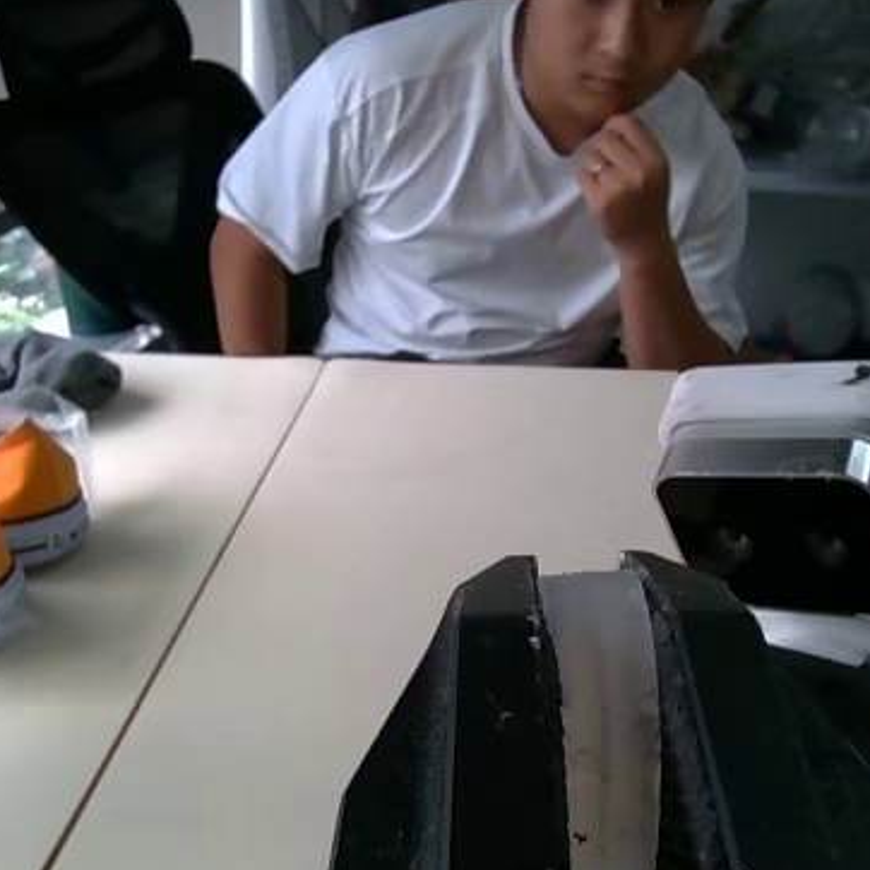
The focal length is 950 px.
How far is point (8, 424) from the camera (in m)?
0.46
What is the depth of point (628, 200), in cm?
86.0
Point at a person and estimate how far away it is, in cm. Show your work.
Location: (513, 167)
Edges: (236, 153), (736, 153)
Size in pixels = 736 - 236 = 500 px
Real size ≈ 52.6 cm
Depth = focal length · real size / size in pixels = 950 · 52.6 / 500 = 99.9 cm
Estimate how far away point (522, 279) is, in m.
1.02
